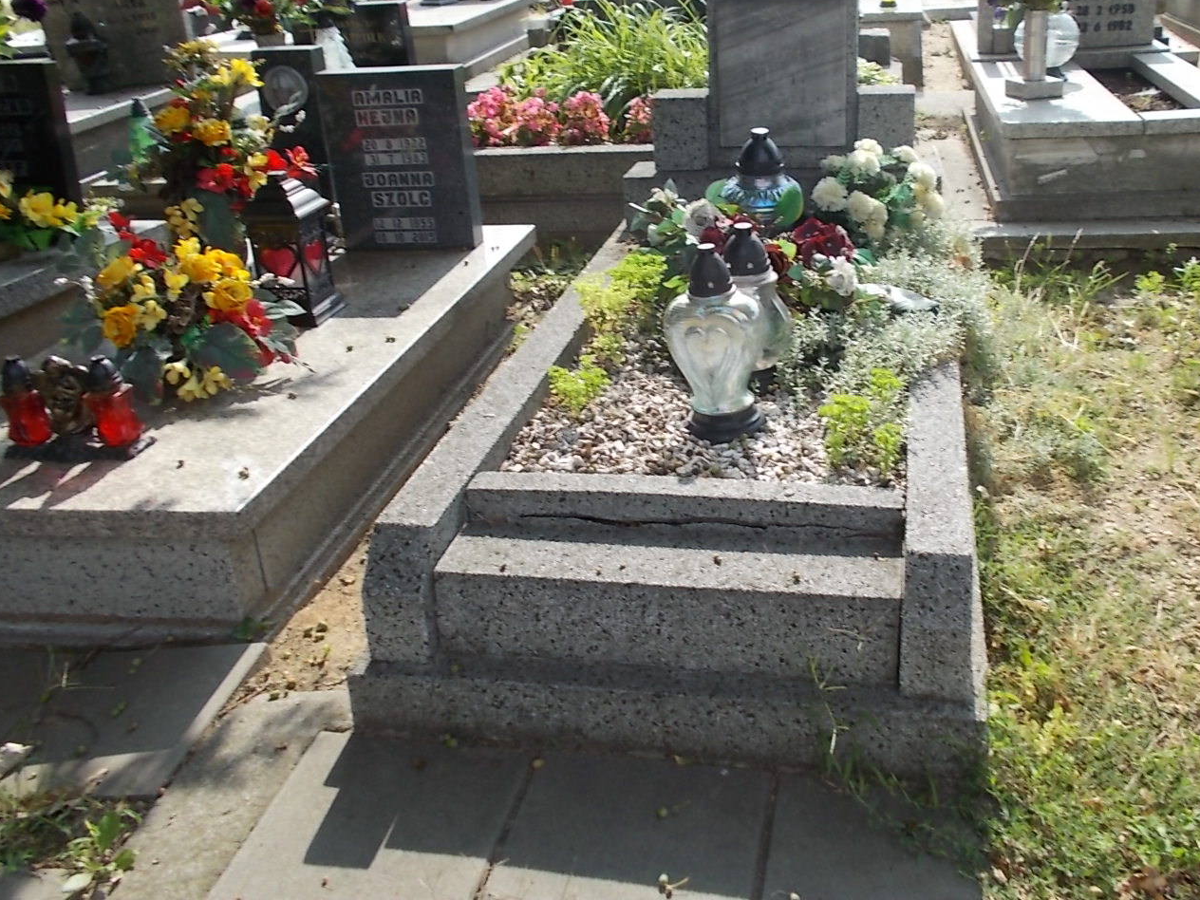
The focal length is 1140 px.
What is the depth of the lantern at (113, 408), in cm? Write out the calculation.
Edge pixels: (93, 357), (128, 450)
Physical span ≈ 19.1 cm
Span in pixels = √((128 - 93)² + (450 - 357)²) = 99 px
Depth = focal length × physical span / span in pixels = 1140 × 19.1 / 99 = 219.9 cm
